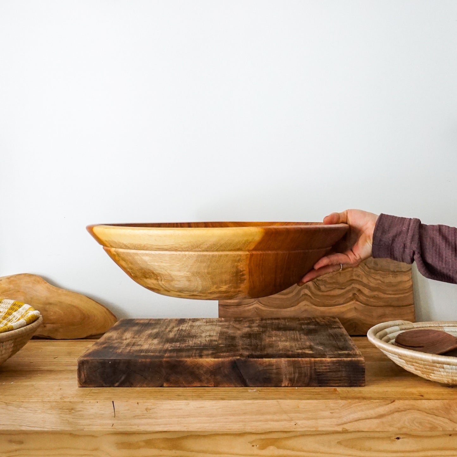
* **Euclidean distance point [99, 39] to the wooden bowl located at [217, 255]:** 0.69 meters
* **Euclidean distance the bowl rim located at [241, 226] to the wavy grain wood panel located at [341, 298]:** 0.28 meters
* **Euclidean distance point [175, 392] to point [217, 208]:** 0.48 meters
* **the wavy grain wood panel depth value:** 1.40 meters
